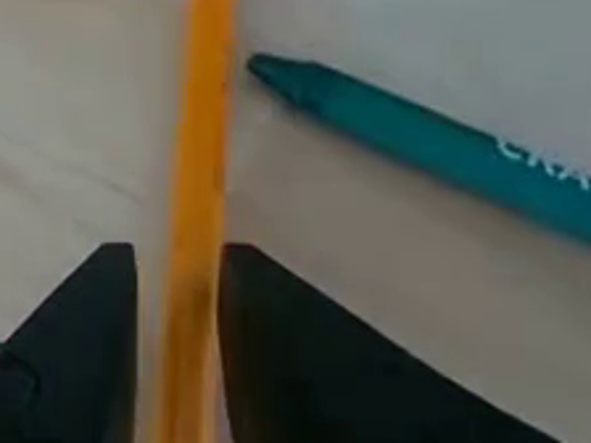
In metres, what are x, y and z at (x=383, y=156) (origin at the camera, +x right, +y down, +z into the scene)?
(0.013, -0.010, 0.135)

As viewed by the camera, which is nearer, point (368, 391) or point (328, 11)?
point (368, 391)

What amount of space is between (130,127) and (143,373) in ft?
0.131

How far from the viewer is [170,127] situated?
13.4 cm

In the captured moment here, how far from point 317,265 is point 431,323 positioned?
0.017m

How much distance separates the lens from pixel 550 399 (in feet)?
0.396

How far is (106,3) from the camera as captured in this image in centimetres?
14.4

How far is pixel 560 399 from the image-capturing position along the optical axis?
0.121 metres

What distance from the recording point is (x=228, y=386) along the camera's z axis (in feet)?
0.329

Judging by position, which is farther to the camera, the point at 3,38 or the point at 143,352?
the point at 3,38

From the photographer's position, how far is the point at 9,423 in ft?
0.200

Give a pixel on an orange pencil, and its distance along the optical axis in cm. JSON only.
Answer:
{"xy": [196, 162], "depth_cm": 12.9}

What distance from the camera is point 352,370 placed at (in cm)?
7.6

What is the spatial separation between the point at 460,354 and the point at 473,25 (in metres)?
0.058

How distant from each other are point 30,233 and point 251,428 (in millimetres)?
50

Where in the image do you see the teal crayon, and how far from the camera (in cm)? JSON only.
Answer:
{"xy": [579, 212], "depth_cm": 12.9}

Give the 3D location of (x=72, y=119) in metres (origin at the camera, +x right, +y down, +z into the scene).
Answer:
(-0.036, -0.016, 0.133)

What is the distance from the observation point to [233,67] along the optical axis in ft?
0.461

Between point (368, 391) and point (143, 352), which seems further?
point (143, 352)
